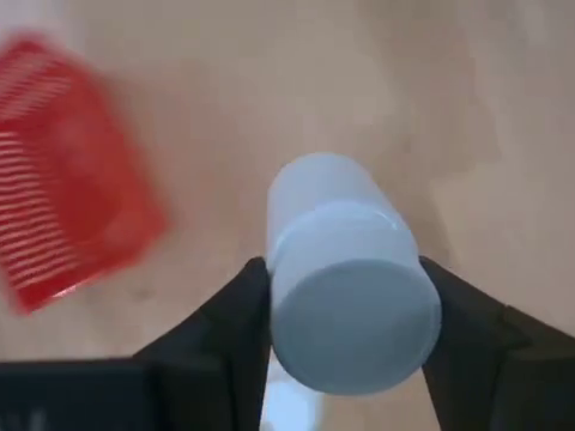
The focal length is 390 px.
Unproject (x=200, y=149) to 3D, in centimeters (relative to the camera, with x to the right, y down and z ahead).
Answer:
(-6.2, -4.8, 27.8)

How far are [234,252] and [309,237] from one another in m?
0.203

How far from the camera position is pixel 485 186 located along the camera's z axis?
0.241 m

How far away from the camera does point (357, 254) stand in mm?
77

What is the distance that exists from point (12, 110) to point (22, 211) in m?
0.071

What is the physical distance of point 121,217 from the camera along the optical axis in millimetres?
297

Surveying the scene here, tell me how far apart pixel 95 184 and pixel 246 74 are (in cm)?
14.3

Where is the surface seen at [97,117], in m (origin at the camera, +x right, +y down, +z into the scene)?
(-0.141, -0.073, 0.290)

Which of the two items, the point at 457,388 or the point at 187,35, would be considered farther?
the point at 187,35

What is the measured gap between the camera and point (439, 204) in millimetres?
248

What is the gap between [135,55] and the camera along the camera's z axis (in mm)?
279

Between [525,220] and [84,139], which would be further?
[84,139]

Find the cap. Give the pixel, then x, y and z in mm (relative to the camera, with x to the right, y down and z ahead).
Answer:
(286,298), at (0, 17, 77)

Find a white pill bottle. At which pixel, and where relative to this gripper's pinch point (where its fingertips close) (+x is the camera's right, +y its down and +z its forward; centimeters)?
(346,287), offset (-0.1, -0.4, -3.2)

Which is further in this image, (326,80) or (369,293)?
(326,80)

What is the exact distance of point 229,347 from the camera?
66mm

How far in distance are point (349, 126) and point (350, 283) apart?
0.635ft

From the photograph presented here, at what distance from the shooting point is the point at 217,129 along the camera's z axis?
0.899 feet

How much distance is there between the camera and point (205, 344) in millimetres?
62
